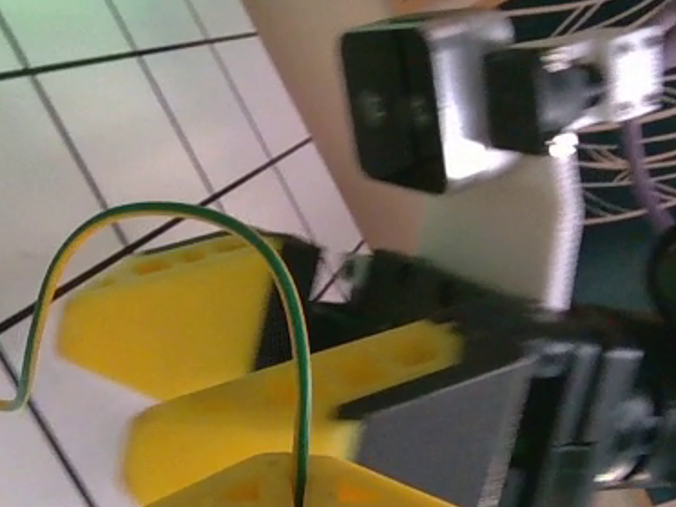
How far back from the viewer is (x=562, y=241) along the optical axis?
17.2cm

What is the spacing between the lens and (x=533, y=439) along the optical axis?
146 millimetres

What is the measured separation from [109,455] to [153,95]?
0.729ft

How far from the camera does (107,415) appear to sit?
0.304 meters

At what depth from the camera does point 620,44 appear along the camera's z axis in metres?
0.163

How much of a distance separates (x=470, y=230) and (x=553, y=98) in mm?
45

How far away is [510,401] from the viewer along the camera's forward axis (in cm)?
12.8

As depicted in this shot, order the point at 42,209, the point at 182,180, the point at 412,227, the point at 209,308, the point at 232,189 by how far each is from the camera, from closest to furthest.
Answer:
1. the point at 209,308
2. the point at 42,209
3. the point at 182,180
4. the point at 232,189
5. the point at 412,227

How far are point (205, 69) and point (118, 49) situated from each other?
9.3 centimetres

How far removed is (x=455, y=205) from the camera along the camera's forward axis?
7.57 inches

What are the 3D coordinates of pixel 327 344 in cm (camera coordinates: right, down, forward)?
(-0.3, 2.6, 20.4)

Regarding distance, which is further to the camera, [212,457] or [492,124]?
[492,124]

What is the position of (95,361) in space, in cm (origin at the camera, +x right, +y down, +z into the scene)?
(-6.1, 2.7, 17.7)

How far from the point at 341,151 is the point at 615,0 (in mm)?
263

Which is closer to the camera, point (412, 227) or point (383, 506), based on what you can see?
point (383, 506)

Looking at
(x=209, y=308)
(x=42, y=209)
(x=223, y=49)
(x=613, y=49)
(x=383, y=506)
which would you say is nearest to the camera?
(x=383, y=506)

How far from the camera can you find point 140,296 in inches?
7.05

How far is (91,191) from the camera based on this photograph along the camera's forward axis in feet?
1.131

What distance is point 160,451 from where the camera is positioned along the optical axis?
0.382 ft

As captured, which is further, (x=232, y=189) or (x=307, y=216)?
(x=307, y=216)

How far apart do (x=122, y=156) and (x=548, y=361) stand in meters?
0.295

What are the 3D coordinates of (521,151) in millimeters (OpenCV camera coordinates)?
(41, -23, 164)

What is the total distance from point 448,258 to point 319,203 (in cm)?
39.4
